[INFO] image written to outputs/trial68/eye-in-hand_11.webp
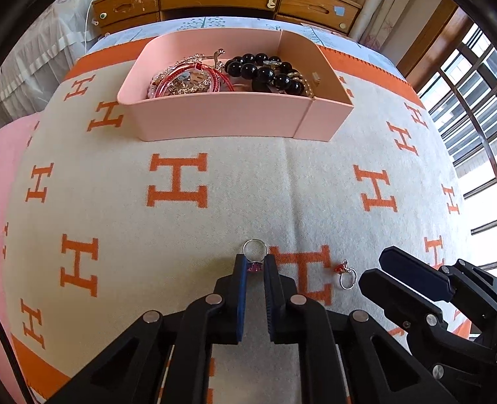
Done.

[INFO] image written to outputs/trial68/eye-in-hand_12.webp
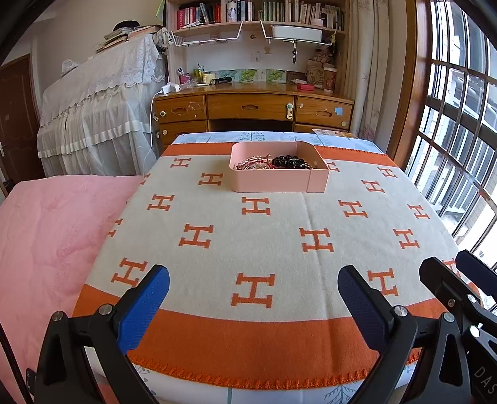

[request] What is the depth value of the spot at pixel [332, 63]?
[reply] 112.0 centimetres
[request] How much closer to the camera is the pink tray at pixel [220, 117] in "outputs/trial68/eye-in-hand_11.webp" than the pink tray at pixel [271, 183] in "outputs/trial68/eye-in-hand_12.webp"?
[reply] 21.5 centimetres
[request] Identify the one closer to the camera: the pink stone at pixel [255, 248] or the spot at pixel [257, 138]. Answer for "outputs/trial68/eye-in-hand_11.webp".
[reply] the pink stone at pixel [255, 248]
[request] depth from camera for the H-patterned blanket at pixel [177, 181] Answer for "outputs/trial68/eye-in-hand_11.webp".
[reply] 14.2 centimetres
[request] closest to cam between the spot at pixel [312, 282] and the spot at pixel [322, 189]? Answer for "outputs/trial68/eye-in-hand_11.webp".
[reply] the spot at pixel [312, 282]
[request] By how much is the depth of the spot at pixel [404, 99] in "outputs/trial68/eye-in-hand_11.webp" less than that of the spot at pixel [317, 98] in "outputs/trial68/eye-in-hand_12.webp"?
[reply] 70.8 centimetres
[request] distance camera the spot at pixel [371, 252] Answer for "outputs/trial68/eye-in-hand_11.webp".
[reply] 14.0 centimetres
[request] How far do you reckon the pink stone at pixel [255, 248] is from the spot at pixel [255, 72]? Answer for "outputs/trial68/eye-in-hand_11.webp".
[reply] 14.1 centimetres
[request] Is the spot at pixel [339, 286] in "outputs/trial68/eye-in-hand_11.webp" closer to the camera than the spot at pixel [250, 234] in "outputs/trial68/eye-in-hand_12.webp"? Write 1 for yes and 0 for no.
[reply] 1
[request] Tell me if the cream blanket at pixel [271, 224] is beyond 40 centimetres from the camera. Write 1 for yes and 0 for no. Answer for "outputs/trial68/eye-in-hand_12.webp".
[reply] 0
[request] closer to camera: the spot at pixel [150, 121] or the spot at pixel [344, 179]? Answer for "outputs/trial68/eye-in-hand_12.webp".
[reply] the spot at pixel [344, 179]
